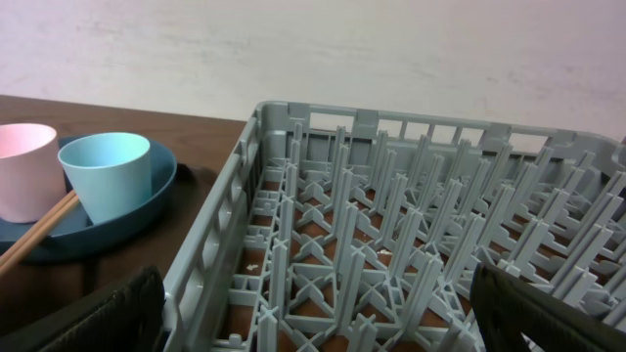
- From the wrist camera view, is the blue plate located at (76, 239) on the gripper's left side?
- Yep
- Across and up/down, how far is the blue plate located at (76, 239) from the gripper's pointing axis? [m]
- Left by 0.198 m / down by 0.089 m
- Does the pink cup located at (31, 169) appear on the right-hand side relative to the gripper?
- Nope
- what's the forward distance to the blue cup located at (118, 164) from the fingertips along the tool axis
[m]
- ~0.183 m
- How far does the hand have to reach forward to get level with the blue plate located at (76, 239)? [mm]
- ~146 mm
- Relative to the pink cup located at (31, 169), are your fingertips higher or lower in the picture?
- Lower
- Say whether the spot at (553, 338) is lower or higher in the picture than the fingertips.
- Lower
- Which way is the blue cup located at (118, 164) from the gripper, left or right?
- Left
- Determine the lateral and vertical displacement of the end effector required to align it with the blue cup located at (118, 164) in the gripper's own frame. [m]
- Left by 0.169 m / down by 0.036 m
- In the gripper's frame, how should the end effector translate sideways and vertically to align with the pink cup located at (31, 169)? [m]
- Left by 0.258 m / down by 0.045 m
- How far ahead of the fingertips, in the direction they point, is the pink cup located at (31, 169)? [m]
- ~0.191 m
